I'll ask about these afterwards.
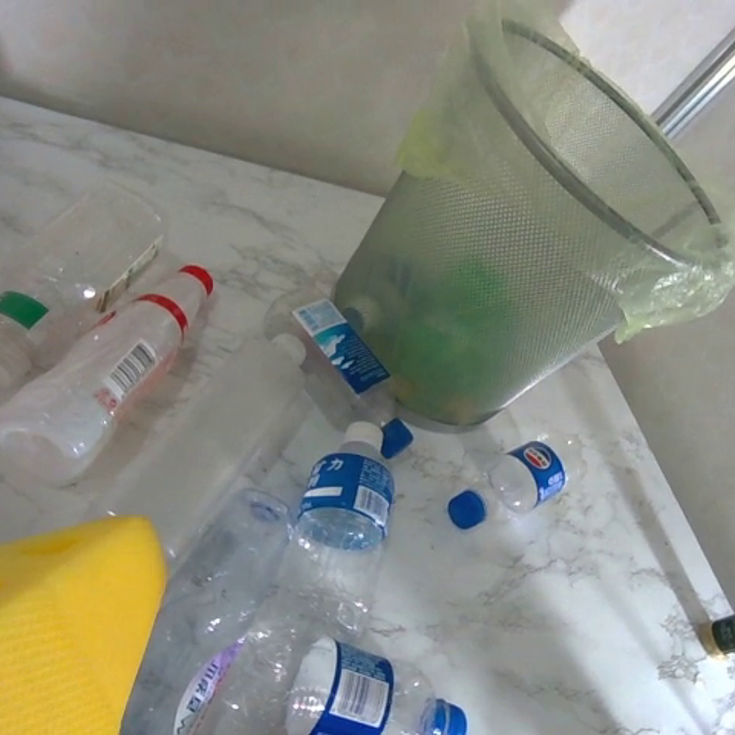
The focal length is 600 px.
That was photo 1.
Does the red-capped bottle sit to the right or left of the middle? Left.
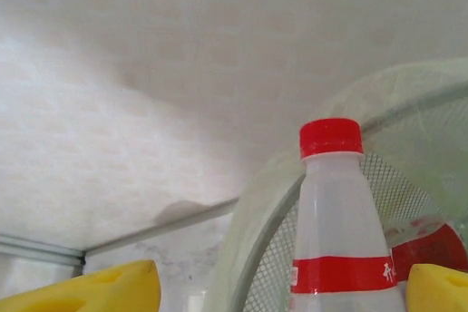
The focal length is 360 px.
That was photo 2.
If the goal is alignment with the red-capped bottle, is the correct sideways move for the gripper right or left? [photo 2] Right.
